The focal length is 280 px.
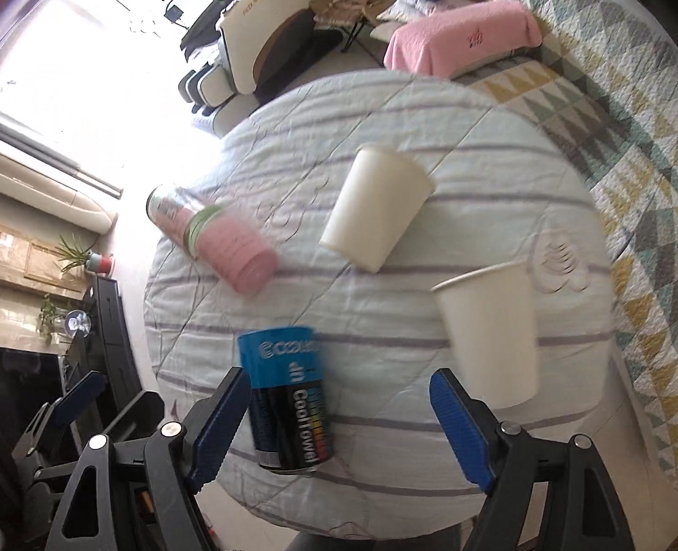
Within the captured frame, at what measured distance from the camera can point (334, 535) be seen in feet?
0.615

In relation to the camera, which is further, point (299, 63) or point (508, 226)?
point (299, 63)

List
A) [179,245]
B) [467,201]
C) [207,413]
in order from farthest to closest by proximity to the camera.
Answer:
[179,245] > [467,201] > [207,413]

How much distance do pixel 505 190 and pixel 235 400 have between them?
10.41 inches

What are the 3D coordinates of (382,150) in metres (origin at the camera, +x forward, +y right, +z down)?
(0.197, 0.032, -0.095)

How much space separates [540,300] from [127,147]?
11.011 feet

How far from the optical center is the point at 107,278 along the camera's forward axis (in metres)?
1.484

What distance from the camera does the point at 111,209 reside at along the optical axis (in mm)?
1845

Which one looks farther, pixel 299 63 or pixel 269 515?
pixel 299 63

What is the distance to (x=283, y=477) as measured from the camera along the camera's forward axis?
0.216 metres

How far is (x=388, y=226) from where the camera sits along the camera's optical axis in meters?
0.206

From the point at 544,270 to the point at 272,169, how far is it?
30.8 centimetres

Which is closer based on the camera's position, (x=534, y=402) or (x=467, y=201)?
(x=534, y=402)

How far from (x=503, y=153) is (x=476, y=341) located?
197mm

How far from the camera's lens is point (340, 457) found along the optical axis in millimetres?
208

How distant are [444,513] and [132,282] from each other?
2027mm

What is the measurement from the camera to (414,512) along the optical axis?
172mm

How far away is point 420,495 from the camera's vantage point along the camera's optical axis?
0.176m

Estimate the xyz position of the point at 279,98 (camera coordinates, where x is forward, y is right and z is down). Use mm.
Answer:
(366, -90, -275)

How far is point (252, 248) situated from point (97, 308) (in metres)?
1.775

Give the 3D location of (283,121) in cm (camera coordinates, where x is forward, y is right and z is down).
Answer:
(34.1, -7.4, -21.3)

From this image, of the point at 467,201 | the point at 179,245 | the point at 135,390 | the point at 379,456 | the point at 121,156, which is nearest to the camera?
the point at 379,456

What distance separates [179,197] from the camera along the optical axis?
0.925 ft
